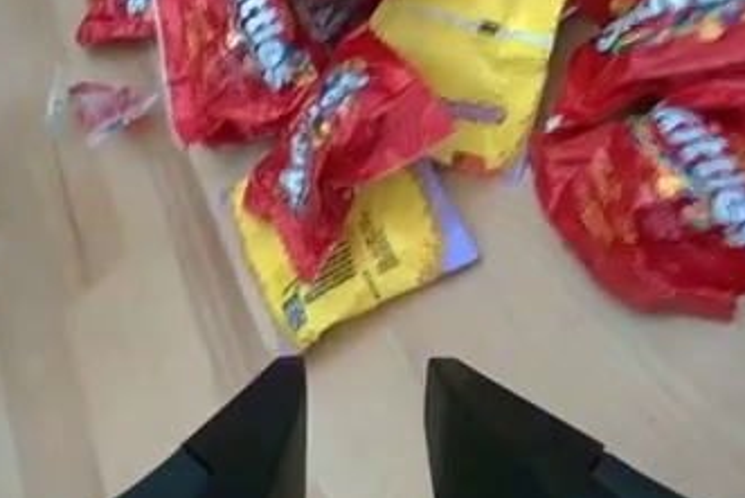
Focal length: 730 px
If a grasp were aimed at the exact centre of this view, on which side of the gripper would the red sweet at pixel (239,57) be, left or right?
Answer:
left
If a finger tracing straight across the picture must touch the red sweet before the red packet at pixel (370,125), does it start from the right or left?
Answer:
left
